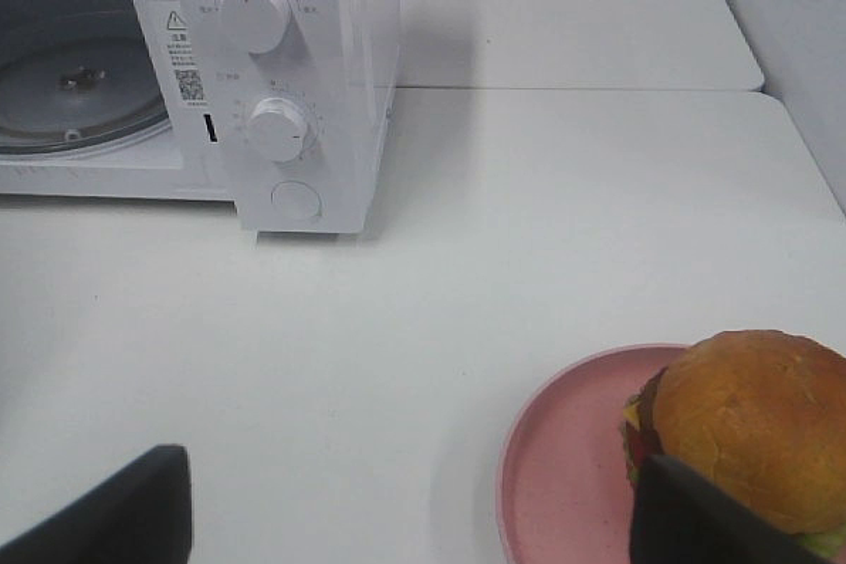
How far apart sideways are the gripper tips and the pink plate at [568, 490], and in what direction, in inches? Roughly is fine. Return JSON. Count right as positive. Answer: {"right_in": 3}
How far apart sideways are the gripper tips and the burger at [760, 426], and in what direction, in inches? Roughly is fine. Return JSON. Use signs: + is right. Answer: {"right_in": 6}
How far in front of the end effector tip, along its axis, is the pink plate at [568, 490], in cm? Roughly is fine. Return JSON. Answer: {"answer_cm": 21}
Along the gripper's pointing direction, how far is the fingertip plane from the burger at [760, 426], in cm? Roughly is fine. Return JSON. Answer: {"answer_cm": 16}
